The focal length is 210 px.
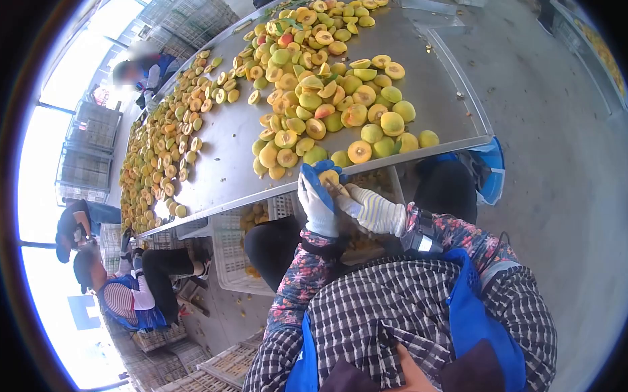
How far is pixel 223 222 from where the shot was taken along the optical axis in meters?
0.942

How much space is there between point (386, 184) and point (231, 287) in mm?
783

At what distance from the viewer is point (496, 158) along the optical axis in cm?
47.5

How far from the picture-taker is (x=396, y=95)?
0.460 m

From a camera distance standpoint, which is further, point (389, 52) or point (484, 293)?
point (389, 52)

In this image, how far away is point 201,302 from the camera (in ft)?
4.074

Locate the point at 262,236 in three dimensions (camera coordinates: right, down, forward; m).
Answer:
(-0.128, 0.100, 0.497)

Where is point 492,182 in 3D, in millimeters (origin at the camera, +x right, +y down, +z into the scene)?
(612, -54, 514)

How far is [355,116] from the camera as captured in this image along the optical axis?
0.470 meters

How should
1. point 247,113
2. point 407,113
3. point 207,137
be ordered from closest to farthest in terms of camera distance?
point 407,113 → point 247,113 → point 207,137

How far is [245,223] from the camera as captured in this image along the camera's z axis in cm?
101.9

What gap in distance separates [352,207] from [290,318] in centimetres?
22.9

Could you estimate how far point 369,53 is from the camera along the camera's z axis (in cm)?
55.0

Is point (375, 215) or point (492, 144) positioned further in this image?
point (492, 144)

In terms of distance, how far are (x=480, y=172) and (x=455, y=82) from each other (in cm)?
35.7

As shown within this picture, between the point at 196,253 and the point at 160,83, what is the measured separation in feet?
4.661

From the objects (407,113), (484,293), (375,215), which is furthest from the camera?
(407,113)

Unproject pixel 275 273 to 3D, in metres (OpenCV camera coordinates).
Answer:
(-0.102, 0.198, 0.498)

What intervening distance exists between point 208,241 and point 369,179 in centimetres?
110.7

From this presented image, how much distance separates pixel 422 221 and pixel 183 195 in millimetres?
914

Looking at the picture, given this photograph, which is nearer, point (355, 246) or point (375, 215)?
point (375, 215)

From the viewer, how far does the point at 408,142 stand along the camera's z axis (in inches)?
17.32

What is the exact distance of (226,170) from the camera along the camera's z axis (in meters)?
0.685
